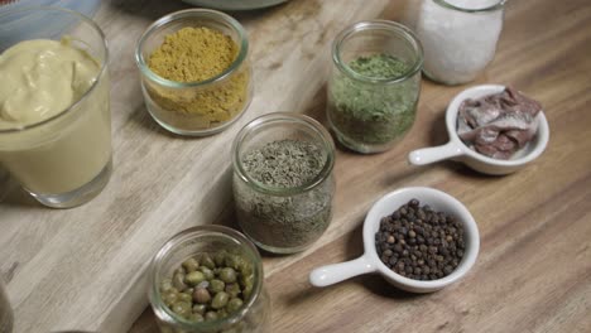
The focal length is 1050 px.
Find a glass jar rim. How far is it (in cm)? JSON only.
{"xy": [185, 17], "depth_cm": 72.6}
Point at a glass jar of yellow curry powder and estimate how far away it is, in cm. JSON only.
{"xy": [195, 71], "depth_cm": 69.8}
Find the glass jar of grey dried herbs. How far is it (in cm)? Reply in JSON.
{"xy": [283, 181], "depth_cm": 65.6}
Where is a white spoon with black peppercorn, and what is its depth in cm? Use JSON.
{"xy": [412, 242], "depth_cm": 67.9}
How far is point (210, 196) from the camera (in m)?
0.692
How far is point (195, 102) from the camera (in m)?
0.693
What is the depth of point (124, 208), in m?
0.677
